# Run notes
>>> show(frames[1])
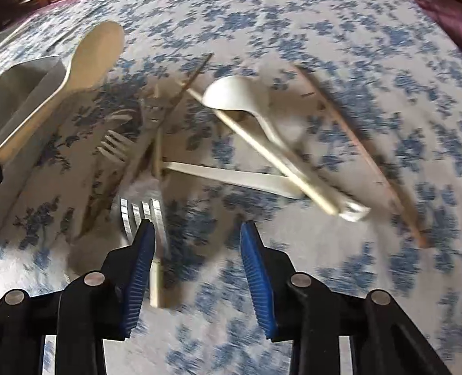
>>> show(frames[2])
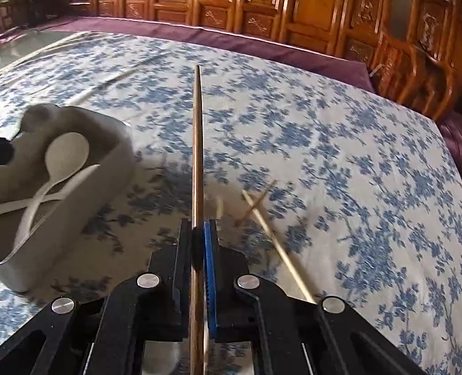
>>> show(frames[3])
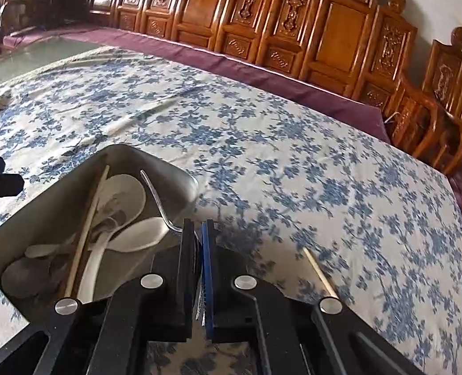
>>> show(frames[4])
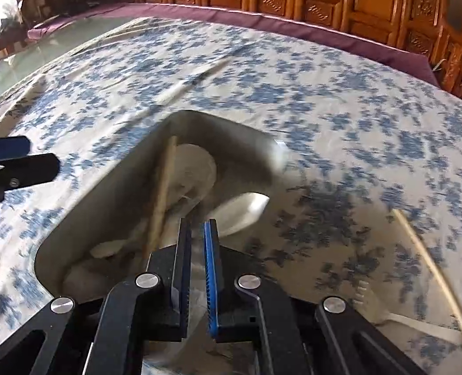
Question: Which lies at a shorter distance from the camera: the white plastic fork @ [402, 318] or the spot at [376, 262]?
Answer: The white plastic fork @ [402, 318].

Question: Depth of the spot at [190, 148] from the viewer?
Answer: Roughly 25.7 cm.

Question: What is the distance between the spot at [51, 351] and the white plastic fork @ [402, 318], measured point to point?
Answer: Roughly 24.8 cm.

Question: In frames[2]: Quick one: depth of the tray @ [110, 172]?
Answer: Roughly 25.0 cm.

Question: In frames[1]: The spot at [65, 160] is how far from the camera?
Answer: Roughly 21.4 cm.

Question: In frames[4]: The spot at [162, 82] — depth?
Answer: Roughly 40.2 cm.

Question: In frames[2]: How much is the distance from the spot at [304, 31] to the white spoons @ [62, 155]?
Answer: Roughly 114.5 cm.

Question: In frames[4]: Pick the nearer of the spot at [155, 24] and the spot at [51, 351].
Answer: The spot at [51, 351].

